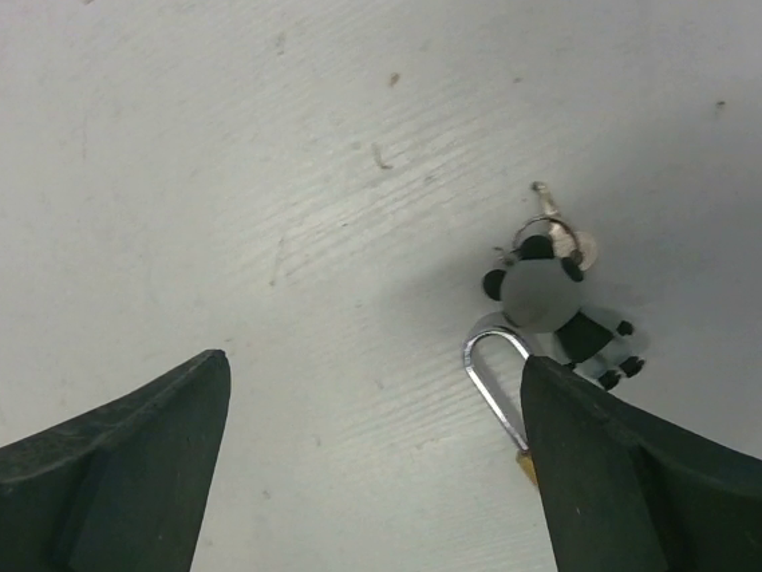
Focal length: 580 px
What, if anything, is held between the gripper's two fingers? Nothing is held between the gripper's two fingers.
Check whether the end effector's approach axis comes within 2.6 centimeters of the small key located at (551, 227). Nope.
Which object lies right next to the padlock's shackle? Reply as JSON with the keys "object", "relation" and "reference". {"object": "panda charm", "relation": "next to", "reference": "padlock shackle"}
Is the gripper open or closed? The gripper is open.
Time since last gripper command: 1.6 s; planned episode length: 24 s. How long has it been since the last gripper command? It has been 1.6 s since the last gripper command.
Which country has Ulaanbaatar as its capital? Mongolia
